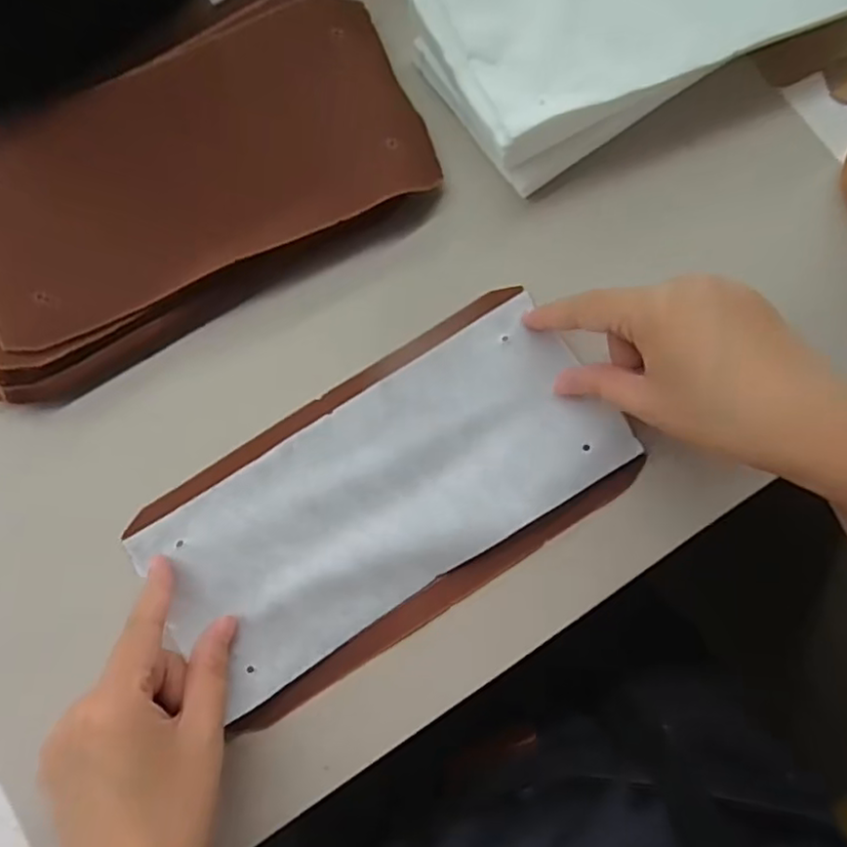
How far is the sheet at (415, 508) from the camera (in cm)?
34.0
